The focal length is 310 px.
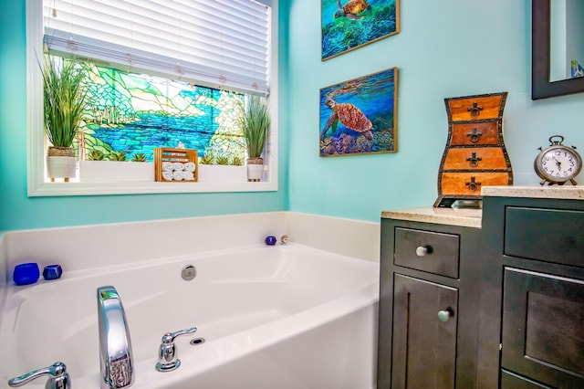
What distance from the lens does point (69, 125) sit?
155cm

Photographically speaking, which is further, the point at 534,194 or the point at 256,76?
the point at 256,76

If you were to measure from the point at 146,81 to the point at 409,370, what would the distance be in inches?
84.0

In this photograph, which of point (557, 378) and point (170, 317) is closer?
point (557, 378)

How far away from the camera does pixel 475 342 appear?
3.19 ft

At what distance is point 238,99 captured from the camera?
7.81ft

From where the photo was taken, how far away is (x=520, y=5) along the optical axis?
4.09ft

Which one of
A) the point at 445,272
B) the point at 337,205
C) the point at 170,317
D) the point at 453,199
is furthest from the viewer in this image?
the point at 337,205

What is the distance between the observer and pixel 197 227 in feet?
6.57

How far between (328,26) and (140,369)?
213 cm

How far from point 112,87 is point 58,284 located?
3.80ft

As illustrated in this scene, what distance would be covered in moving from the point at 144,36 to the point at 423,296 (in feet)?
6.73

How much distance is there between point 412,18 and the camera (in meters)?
1.61

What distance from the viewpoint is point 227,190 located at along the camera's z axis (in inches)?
84.4

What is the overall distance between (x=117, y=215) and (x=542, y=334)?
1921 mm

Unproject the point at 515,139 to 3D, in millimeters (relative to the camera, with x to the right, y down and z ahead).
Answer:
(932, -231, 1280)

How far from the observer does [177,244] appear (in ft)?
6.31

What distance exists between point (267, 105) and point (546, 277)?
2.01 metres

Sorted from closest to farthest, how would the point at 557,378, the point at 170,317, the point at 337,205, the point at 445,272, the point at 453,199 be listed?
the point at 557,378 → the point at 445,272 → the point at 453,199 → the point at 170,317 → the point at 337,205

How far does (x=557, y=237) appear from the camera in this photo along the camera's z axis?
2.63ft

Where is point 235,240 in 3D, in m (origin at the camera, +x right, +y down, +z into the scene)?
(-0.40, 0.33, 2.18)

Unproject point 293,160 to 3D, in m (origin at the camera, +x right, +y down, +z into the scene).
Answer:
(0.01, -0.27, 2.41)

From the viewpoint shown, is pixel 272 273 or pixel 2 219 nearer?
pixel 2 219
